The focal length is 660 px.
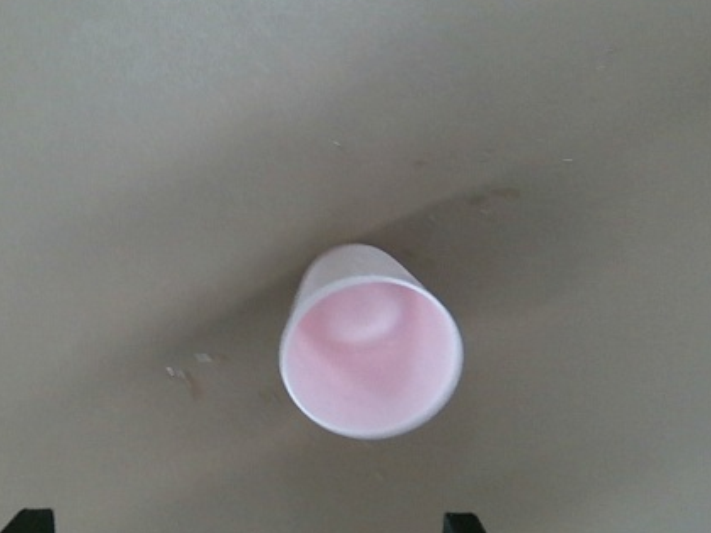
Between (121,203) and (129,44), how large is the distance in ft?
0.257

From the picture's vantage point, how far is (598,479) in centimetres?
41.3

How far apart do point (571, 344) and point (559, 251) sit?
0.057 metres

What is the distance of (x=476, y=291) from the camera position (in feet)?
1.198

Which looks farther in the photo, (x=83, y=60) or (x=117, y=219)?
(x=117, y=219)

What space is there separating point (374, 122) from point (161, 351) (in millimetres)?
169

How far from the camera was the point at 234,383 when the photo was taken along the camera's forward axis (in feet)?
1.207

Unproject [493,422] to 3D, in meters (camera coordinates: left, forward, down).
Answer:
(-0.080, 0.393, 0.092)

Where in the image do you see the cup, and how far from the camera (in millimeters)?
(371, 342), 357 millimeters

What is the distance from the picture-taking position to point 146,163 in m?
0.323

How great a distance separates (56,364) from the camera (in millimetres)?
353

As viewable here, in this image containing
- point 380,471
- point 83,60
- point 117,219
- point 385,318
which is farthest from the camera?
point 380,471

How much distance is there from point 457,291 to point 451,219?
4.1cm

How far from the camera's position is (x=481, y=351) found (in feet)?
1.237

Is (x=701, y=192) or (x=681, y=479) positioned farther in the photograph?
(x=681, y=479)

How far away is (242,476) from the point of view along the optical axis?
388 mm

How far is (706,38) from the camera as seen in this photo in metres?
0.334

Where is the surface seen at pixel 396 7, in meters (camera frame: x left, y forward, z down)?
(-0.019, 0.314, -0.122)
